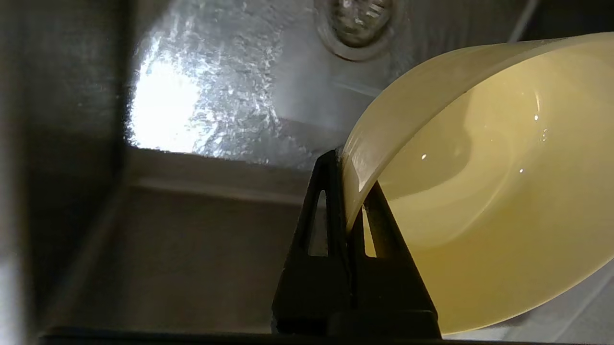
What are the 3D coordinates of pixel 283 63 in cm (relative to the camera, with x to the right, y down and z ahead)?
(-3.1, -14.0, 38.5)

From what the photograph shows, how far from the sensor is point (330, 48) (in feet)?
1.281

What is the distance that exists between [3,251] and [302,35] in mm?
338

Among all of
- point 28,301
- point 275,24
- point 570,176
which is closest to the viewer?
point 570,176

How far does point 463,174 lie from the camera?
0.542ft

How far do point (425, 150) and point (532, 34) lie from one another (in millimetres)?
394

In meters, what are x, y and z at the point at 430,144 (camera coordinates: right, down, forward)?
(0.062, -0.016, 0.156)

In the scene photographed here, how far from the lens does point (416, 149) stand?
0.515ft

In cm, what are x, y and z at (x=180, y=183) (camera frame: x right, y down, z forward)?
(-16.8, 1.0, 40.7)

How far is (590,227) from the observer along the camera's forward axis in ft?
0.457

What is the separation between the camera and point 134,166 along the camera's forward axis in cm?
38.7

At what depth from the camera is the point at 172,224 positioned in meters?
0.360

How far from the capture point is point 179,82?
365 mm

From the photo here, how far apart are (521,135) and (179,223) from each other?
1.122ft

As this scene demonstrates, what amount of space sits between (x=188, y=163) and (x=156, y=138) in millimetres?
49

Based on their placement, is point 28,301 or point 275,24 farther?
point 275,24

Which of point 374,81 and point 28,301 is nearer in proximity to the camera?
point 28,301

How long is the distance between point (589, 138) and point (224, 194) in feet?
1.234

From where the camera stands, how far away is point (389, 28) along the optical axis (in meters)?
0.393

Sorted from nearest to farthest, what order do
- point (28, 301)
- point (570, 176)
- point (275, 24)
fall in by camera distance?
point (570, 176) → point (28, 301) → point (275, 24)

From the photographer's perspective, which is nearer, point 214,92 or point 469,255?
point 469,255

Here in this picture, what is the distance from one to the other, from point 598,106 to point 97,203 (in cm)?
39.4

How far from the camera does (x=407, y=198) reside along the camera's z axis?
0.560 feet
